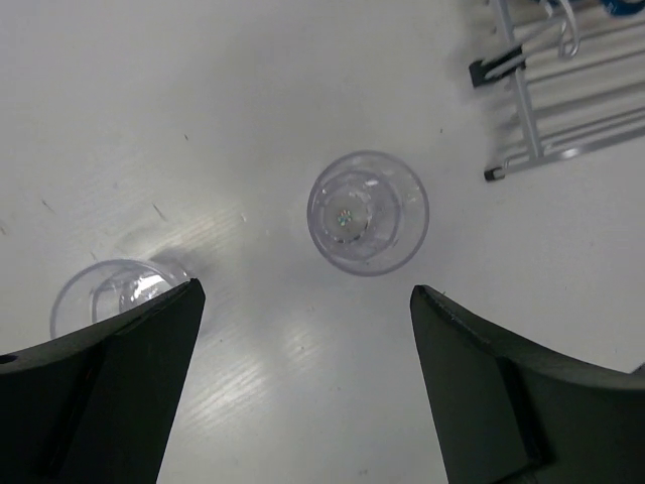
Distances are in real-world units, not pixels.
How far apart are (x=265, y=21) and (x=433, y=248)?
0.814 feet

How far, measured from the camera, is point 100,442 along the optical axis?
83 millimetres

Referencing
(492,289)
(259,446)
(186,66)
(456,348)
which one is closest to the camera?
(456,348)

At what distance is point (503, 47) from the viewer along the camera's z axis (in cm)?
29.5

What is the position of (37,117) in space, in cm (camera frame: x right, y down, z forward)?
(-22.8, -10.2, 31.3)

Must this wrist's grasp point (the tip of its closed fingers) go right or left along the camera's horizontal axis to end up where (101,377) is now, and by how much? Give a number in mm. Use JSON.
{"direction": "left", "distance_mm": 41}

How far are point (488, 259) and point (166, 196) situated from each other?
0.970 feet

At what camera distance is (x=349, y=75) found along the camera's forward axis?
13.64 inches

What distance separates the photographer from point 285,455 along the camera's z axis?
35.3 cm

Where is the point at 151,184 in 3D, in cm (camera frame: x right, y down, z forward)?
(-14.1, -5.0, 32.8)

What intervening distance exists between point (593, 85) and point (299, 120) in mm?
290

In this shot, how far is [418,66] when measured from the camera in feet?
1.165

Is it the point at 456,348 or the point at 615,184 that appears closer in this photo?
the point at 456,348

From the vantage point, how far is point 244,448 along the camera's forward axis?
34.8 cm

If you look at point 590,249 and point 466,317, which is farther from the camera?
point 590,249

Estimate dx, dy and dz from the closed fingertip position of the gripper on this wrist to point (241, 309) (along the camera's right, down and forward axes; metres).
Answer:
(-0.063, 0.038, 0.193)

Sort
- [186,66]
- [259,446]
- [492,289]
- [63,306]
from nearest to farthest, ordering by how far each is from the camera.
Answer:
[63,306] < [186,66] < [259,446] < [492,289]

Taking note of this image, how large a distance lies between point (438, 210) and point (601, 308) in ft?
0.653

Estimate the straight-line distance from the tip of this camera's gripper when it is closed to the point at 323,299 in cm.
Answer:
20.5

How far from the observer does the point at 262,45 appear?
0.335m

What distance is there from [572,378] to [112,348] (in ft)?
0.299

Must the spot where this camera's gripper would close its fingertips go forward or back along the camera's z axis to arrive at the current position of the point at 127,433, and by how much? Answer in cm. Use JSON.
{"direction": "back", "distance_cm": 5.5}

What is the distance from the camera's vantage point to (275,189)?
1.122 ft

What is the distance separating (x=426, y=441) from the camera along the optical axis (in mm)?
372

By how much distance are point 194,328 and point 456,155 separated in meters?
0.300

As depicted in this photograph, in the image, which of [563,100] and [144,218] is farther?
[563,100]

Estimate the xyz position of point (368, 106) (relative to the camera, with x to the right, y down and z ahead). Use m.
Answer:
(0.042, -0.123, 0.350)
